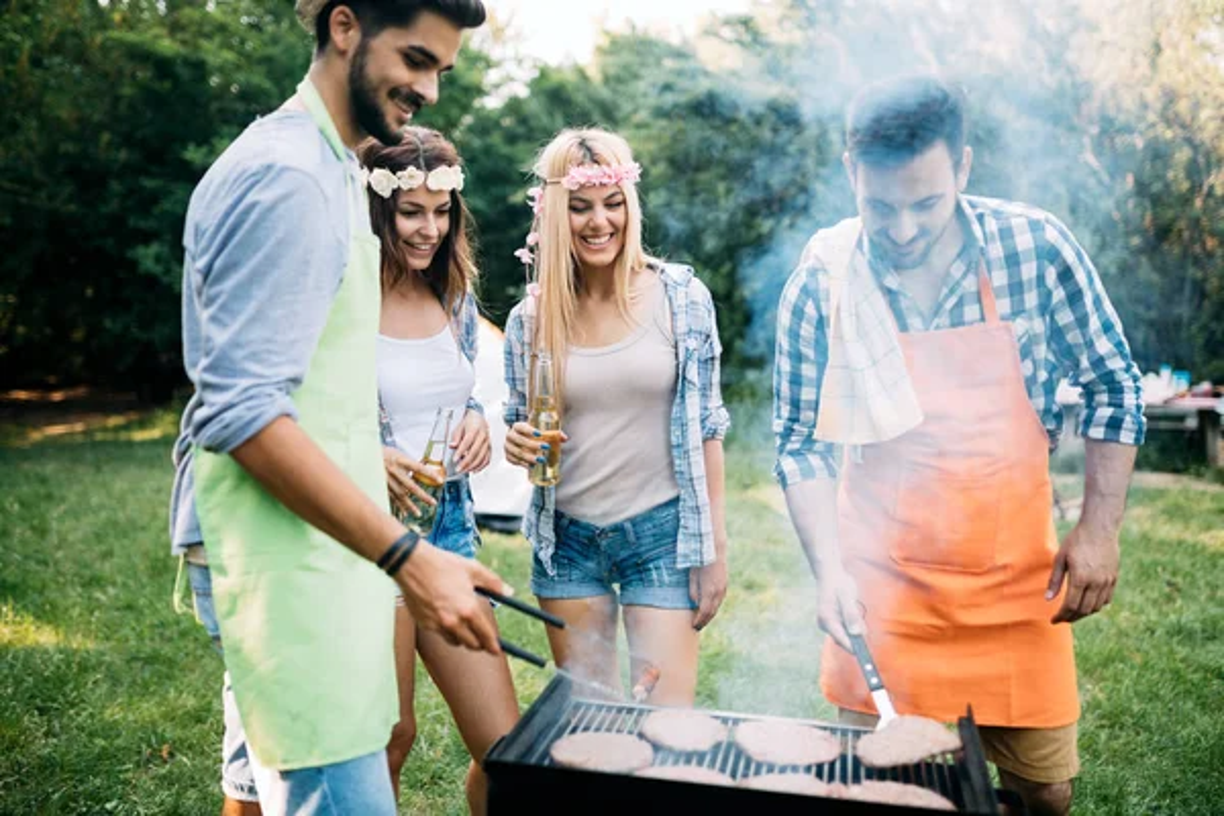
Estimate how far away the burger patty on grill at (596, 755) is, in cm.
213.7
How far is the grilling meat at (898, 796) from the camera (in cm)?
193.8
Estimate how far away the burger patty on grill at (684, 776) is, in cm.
206.4
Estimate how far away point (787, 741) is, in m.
2.227
